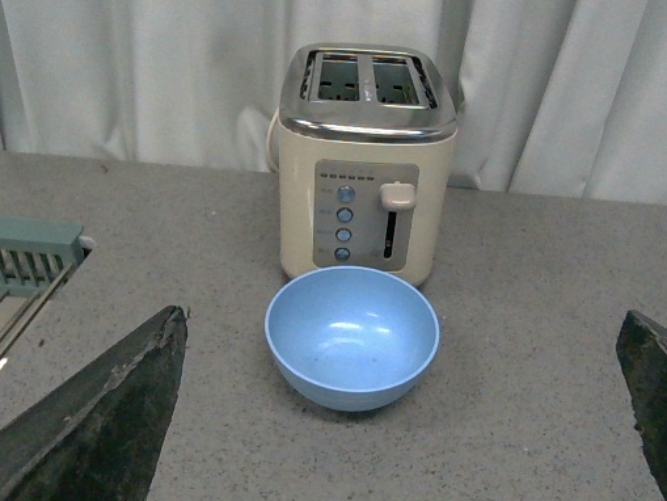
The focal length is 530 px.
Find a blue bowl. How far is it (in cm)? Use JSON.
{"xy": [353, 332], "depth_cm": 46.5}
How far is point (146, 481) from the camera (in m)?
0.09
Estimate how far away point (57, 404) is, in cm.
7.1
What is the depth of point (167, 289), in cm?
51.0
